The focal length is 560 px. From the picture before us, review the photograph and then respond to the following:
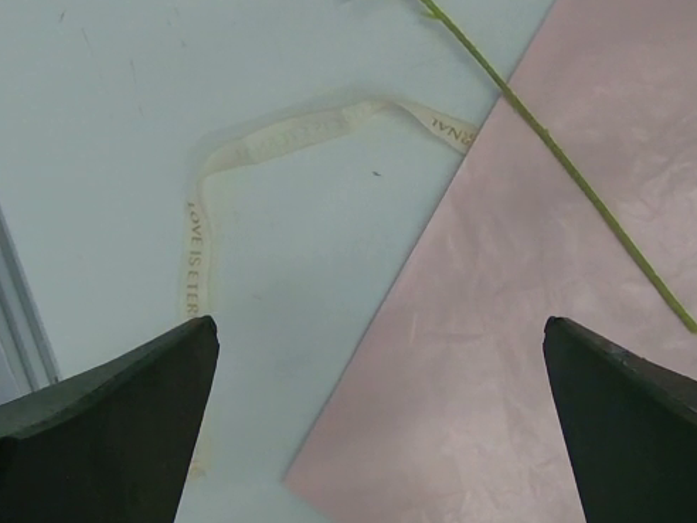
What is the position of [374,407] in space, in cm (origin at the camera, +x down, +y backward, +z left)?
(10.8, -41.1, -2.0)

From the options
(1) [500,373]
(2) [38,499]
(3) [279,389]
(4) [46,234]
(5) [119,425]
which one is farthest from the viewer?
(4) [46,234]

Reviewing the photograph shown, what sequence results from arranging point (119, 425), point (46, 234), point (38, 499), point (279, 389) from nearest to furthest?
point (38, 499) < point (119, 425) < point (279, 389) < point (46, 234)

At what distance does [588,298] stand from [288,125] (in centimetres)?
25.6

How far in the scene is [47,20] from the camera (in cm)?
45.8

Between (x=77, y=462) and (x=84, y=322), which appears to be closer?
(x=77, y=462)

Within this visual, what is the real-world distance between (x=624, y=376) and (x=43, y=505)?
0.094 m

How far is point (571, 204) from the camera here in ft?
1.295

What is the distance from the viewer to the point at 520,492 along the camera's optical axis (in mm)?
392

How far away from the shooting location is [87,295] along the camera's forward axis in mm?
450

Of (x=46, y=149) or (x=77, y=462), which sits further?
(x=46, y=149)

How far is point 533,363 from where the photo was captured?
1.298ft

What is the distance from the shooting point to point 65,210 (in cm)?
45.4

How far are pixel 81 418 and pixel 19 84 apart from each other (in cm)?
46.7

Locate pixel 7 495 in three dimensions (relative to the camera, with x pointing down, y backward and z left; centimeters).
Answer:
(2.9, -7.0, 4.2)

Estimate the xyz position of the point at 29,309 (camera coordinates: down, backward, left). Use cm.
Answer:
(3.9, -46.0, 25.6)

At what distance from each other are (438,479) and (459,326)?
113 mm

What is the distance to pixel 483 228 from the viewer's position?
40.4 cm

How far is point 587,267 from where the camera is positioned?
0.392 meters

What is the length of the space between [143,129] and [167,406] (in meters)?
0.373

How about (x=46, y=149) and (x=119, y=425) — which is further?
(x=46, y=149)

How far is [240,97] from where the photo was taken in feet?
1.424

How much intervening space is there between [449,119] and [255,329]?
0.706 ft
